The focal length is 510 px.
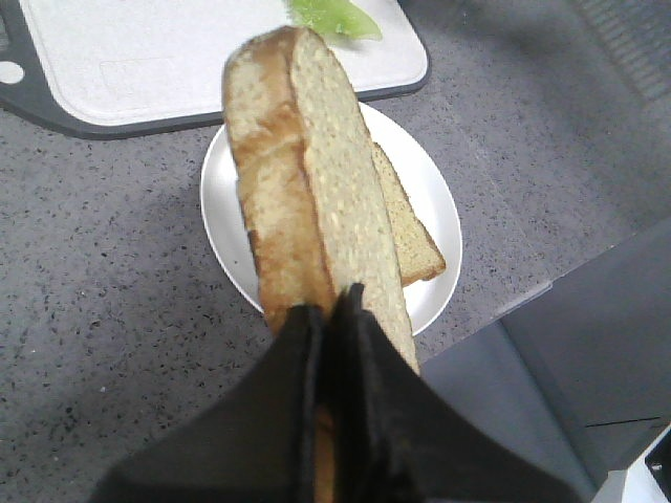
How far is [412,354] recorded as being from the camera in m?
0.19

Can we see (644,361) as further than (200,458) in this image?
Yes

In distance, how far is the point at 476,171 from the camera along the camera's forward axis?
43.3 centimetres

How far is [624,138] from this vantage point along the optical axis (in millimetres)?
550

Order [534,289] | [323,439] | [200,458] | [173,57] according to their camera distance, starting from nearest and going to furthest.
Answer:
[200,458] → [323,439] → [173,57] → [534,289]

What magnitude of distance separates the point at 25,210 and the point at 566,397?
1390 millimetres

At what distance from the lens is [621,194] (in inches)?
19.90

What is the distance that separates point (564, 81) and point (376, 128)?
0.28m

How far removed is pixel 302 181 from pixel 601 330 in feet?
4.14

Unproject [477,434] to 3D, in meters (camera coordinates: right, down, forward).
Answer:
(0.020, 0.029, 0.072)

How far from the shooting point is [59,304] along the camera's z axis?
260mm

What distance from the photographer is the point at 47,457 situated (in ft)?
0.76

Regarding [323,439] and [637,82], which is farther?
[637,82]

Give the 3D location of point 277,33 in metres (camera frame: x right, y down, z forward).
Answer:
(-0.015, -0.048, 0.127)

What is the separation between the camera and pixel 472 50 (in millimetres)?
503

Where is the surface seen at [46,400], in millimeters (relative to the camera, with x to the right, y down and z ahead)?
(-135, 80, 241)

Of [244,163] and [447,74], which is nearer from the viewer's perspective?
[244,163]

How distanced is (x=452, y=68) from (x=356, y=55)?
0.11 m

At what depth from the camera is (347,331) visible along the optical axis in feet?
0.36

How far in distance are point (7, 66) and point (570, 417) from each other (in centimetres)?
144.8

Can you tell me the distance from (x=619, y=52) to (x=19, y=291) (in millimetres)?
669

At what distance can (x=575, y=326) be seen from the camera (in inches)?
48.83

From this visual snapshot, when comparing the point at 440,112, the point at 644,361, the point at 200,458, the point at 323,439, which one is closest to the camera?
the point at 200,458
